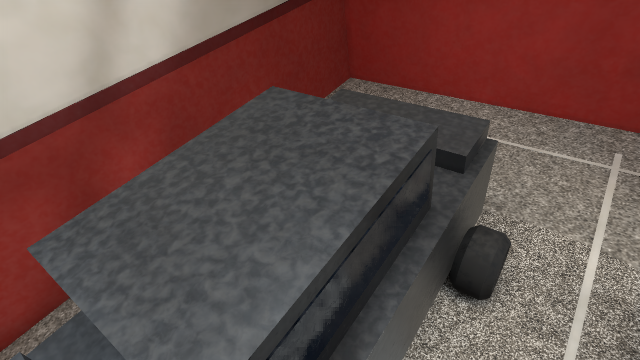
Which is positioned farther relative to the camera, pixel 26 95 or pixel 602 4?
pixel 602 4

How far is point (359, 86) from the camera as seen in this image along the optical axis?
15.675 feet

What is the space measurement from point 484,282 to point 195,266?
1700 millimetres

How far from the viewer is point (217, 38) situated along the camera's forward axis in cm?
311.4

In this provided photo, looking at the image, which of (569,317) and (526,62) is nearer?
(569,317)

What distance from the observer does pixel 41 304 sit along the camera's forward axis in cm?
264.1

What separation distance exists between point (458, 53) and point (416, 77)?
59.5 cm

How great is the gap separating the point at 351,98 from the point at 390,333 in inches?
65.35

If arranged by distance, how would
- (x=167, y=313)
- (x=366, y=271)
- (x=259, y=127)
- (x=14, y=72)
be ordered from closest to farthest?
(x=167, y=313) → (x=366, y=271) → (x=259, y=127) → (x=14, y=72)

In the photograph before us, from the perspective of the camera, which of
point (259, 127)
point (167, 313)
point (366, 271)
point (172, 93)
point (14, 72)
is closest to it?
point (167, 313)

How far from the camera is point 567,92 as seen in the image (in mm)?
3500

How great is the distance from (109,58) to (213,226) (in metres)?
1.91

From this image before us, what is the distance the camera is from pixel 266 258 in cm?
114.8

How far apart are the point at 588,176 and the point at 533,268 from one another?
1167 mm

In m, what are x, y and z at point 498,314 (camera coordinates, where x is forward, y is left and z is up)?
(2.250, -1.118, -0.842)

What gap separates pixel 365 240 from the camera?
1281mm

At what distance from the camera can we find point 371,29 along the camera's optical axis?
14.343 ft

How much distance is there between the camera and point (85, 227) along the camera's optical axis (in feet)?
4.52

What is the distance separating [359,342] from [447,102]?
135.42 inches

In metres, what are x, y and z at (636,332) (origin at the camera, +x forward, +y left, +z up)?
(2.066, -1.819, -0.877)

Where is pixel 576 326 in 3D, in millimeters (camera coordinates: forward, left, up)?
(2127, -1518, -867)

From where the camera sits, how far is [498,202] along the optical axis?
2939 millimetres

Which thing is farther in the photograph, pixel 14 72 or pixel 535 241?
pixel 535 241
